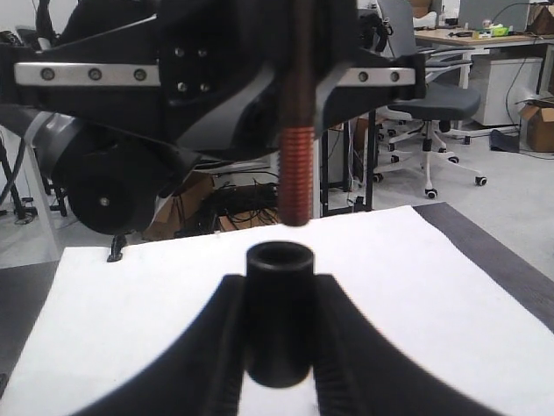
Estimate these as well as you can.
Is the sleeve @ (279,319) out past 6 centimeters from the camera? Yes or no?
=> yes
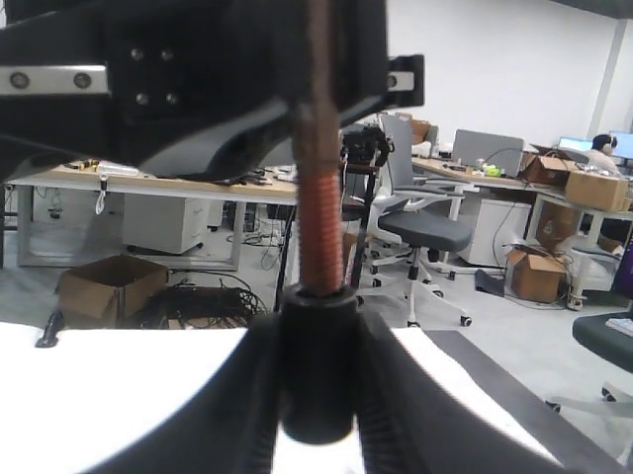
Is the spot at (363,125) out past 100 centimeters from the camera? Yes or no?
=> yes
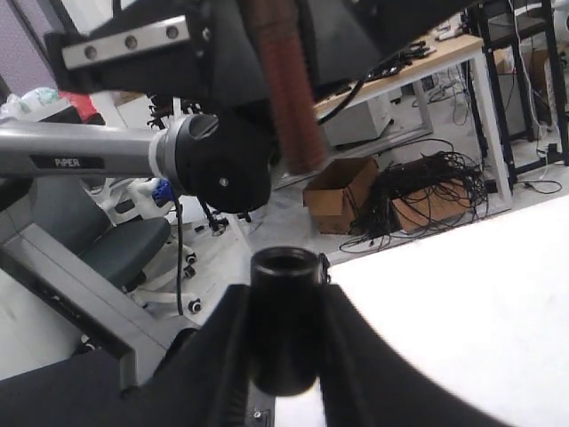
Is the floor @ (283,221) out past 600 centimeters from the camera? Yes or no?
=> no
